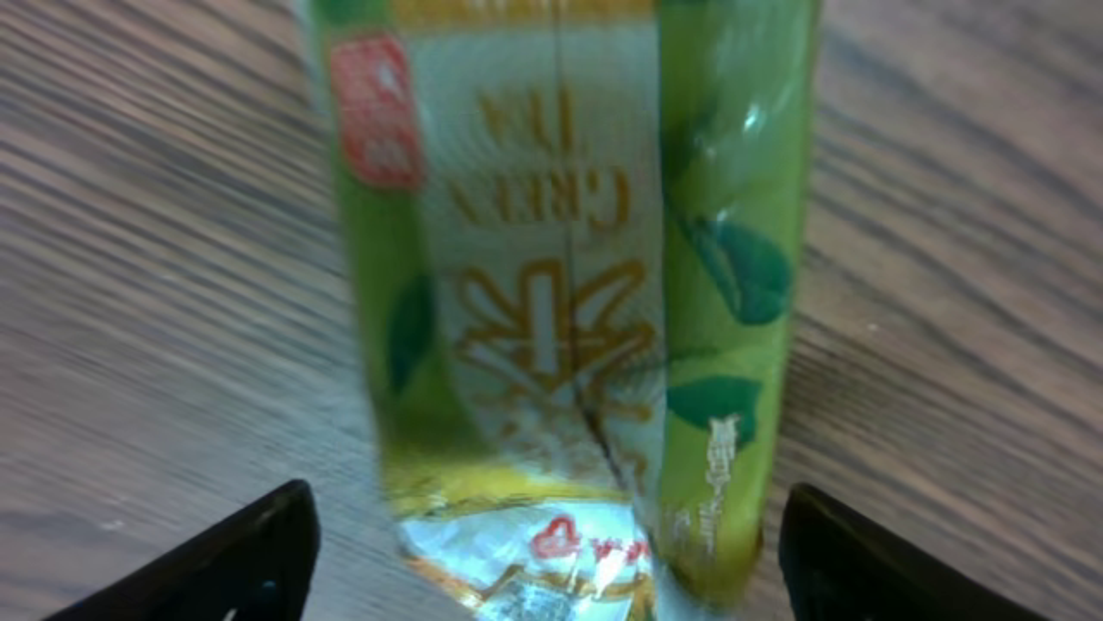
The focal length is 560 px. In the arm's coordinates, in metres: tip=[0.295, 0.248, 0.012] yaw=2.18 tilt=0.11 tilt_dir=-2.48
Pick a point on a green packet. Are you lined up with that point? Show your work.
Green packet: at (573, 135)
Going straight down, the gripper lands at: (545, 511)
Error right in the picture ≈ 0.004 m
Error up in the picture ≈ 0.060 m
Picture right, in the arm's axes = (cos(yaw), sin(yaw)) = (cos(2.18), sin(2.18)) = (-0.572, 0.820)
Picture up, in the arm's axes = (-sin(yaw), cos(yaw)) = (-0.820, -0.572)
Move = error right * picture right + error up * picture up = 0.004 * (-0.572, 0.820) + 0.060 * (-0.820, -0.572) = (-0.051, -0.031) m
New position = tip + move = (0.295, 0.248) + (-0.051, -0.031) = (0.244, 0.217) m
Length of the move = sqrt((-0.051)^2 + (-0.031)^2) = 0.060 m
Lined up (within 0.02 m)? 0.060 >= 0.02, so no
